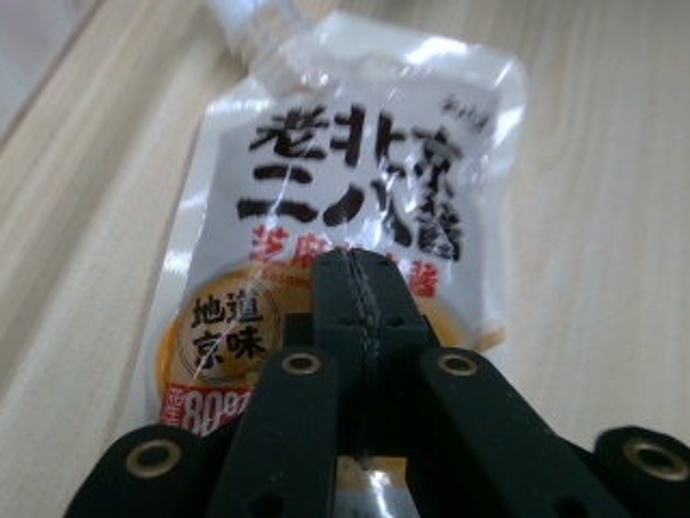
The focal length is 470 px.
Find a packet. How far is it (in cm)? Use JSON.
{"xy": [354, 154], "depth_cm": 11.7}
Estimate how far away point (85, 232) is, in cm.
12.1
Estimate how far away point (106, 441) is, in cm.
10.6
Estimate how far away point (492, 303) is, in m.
0.132
